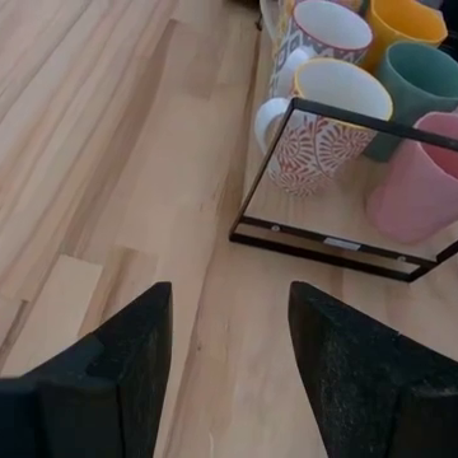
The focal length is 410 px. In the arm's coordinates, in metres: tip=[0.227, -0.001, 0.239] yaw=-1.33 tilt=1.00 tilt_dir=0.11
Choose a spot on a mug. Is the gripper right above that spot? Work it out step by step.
Mug: at (442, 182)
Going straight down, the gripper lands at: (149, 453)
Gap right in the image ≈ 0.208 m
Gap up in the image ≈ 0.175 m
Image right, in the arm's axes = (cos(yaw), sin(yaw)) = (cos(-1.33), sin(-1.33)) = (0.238, -0.971)
Image up, in the arm's axes = (-sin(yaw), cos(yaw)) = (0.971, 0.238)
Move = gap right * image right + gap up * image up = 0.208 * (0.238, -0.971) + 0.175 * (0.971, 0.238) = (0.219, -0.160) m
Target = tip + move = (0.227, -0.001) + (0.219, -0.160) = (0.446, -0.161) m
Distance to move = sqrt(0.219^2 + (-0.160)^2) = 0.271 m
Lined up (within 0.02 m)? 0.271 >= 0.02, so no
